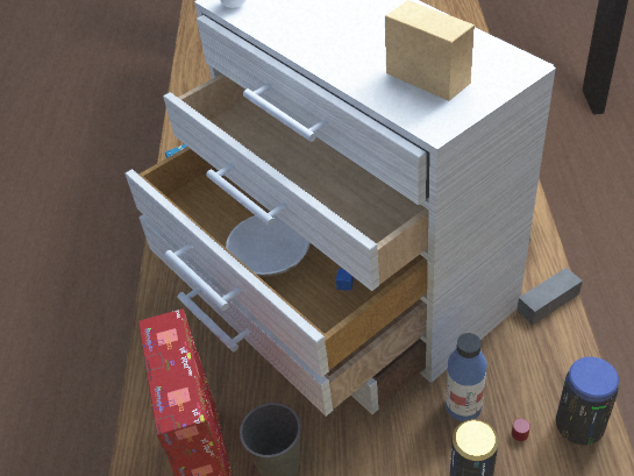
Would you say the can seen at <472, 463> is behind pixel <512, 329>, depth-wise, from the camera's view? No
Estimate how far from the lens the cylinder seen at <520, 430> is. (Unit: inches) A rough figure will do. 41
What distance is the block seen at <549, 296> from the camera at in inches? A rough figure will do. 46
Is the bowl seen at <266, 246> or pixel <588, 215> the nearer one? bowl seen at <266, 246>
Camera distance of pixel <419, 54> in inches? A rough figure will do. 34
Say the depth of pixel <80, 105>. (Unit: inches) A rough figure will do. 109
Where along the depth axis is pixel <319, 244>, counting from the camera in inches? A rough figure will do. 38
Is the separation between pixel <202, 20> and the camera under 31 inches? No
